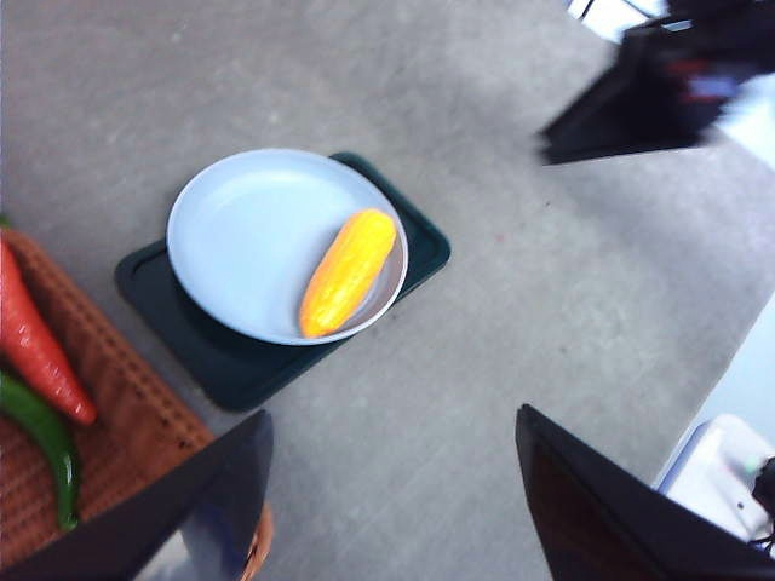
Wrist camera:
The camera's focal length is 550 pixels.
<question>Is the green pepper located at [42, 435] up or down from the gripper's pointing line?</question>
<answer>down</answer>
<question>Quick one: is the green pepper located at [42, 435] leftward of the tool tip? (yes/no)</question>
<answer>Yes</answer>
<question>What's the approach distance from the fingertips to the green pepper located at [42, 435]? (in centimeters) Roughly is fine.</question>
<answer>19</answer>
